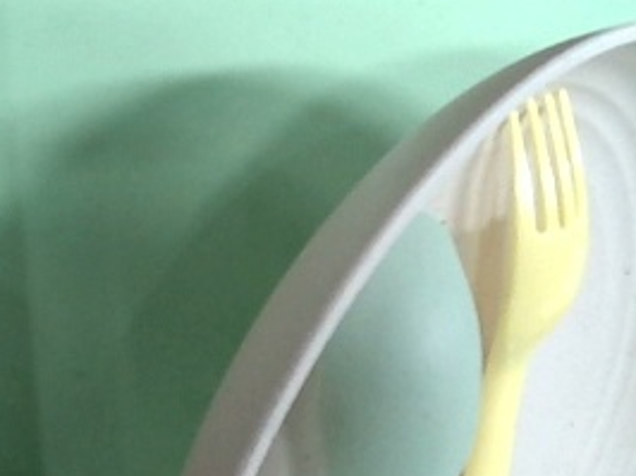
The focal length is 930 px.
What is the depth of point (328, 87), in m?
0.210
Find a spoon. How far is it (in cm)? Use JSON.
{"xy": [398, 369], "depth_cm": 16.1}
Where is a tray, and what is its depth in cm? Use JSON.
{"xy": [159, 63], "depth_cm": 18.3}
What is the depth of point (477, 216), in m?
0.185
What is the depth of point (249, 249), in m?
0.205
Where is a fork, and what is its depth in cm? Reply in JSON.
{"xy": [548, 211], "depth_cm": 18.6}
